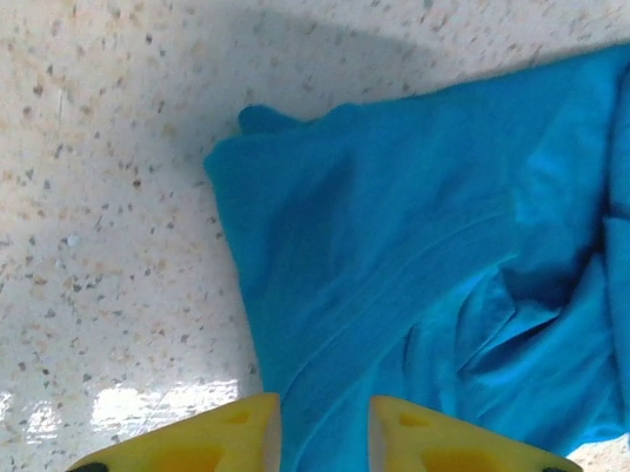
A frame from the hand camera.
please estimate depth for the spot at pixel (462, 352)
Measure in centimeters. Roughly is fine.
18 cm
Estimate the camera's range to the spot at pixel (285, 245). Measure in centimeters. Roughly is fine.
15 cm
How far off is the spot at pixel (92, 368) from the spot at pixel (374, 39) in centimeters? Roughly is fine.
15 cm
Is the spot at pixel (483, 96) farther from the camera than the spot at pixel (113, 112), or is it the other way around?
The spot at pixel (483, 96)
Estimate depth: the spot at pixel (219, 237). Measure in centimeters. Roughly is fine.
16 cm
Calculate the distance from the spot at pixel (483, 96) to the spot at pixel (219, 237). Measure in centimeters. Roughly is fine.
11 cm
